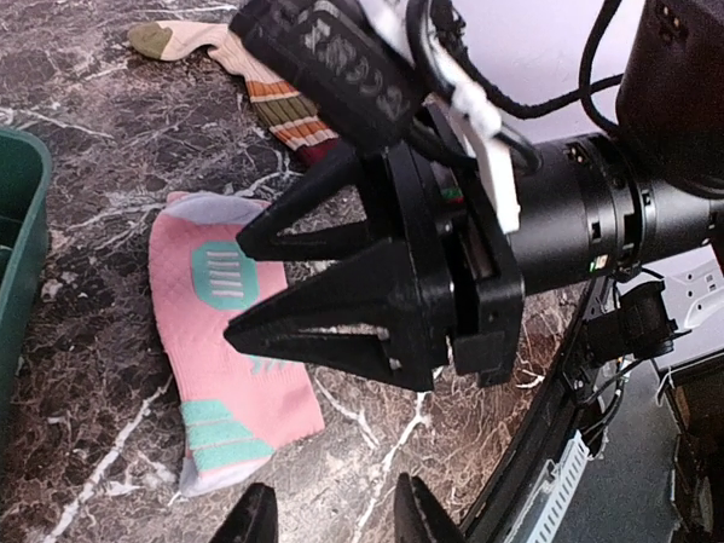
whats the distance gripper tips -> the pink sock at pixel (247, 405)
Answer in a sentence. The pink sock at pixel (247, 405) lies roughly 16.1 cm from the fingertips.
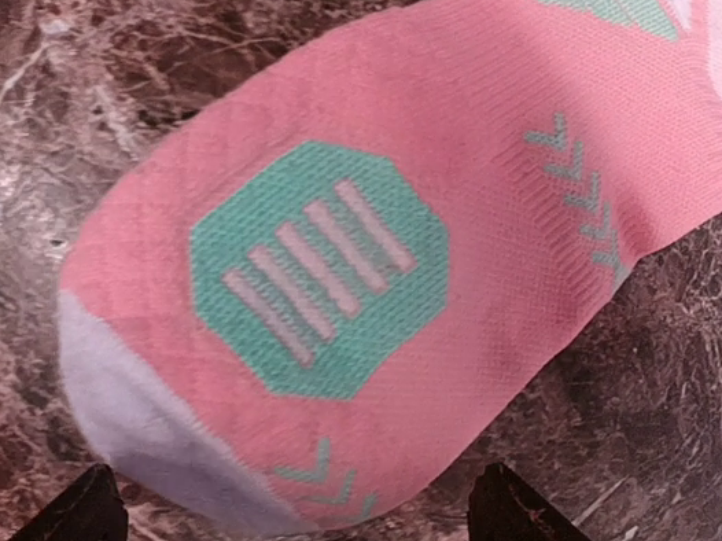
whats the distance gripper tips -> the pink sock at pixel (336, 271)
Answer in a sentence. The pink sock at pixel (336, 271) lies roughly 5.5 cm from the fingertips.
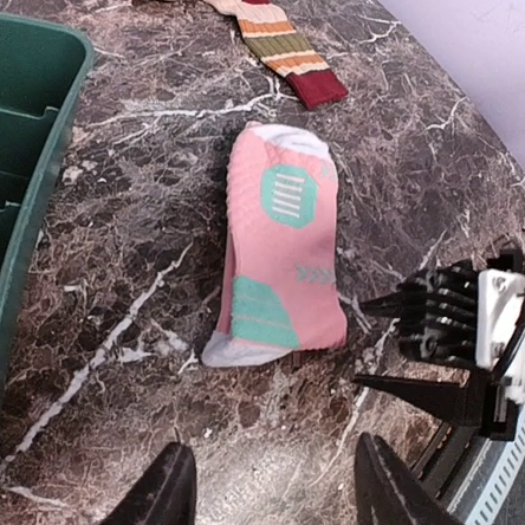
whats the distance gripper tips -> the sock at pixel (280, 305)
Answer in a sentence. The sock at pixel (280, 305) lies roughly 16.5 cm from the fingertips.
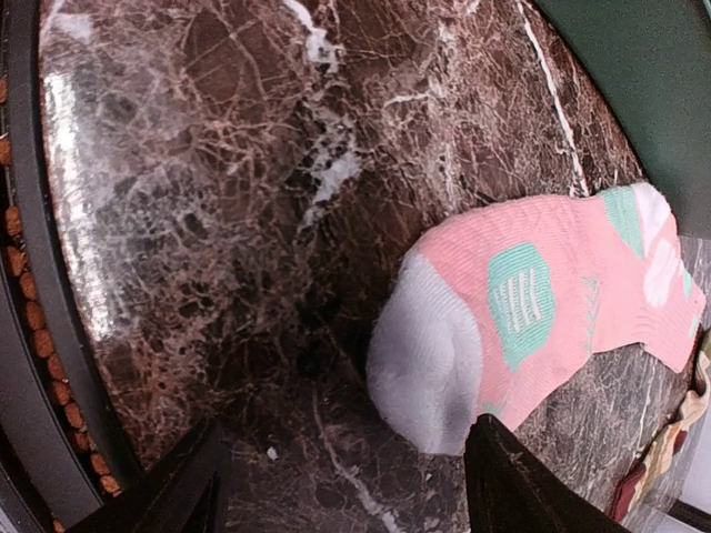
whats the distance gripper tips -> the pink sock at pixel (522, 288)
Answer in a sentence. The pink sock at pixel (522, 288) lies roughly 8.9 cm from the fingertips.
